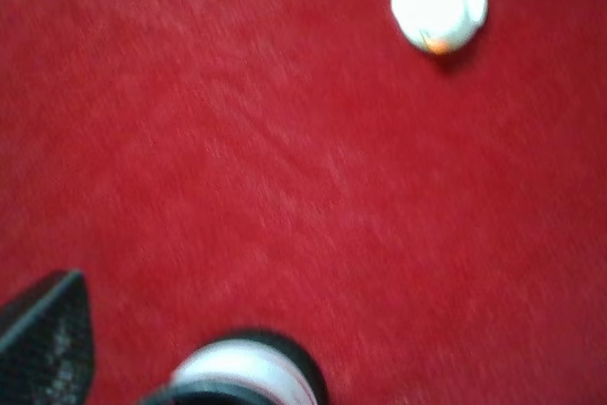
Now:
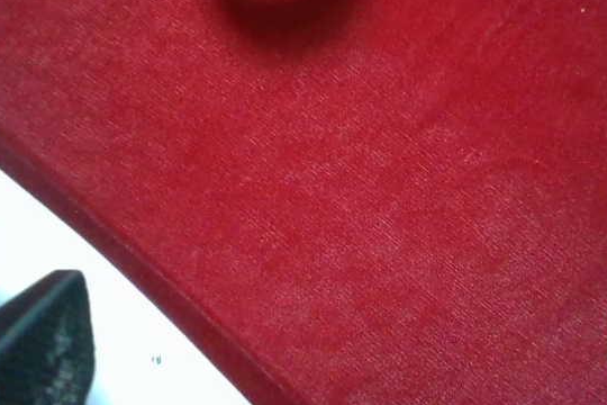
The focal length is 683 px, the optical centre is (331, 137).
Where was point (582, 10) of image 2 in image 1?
out of view
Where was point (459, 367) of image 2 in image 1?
out of view
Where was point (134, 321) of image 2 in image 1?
out of view
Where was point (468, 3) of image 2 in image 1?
out of view
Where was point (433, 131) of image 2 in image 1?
out of view
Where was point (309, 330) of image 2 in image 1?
out of view
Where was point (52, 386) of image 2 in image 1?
on the gripper
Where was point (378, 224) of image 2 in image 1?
out of view
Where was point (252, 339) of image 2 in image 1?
out of view
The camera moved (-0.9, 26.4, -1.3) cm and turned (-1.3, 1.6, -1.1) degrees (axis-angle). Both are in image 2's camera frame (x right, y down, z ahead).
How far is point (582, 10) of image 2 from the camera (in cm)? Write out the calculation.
Same point in image 1: out of view, so can't triangulate
Estimated depth: about 37.2 cm
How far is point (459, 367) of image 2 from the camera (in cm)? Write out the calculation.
Same point in image 1: out of view, so can't triangulate
Estimated depth: about 37.9 cm
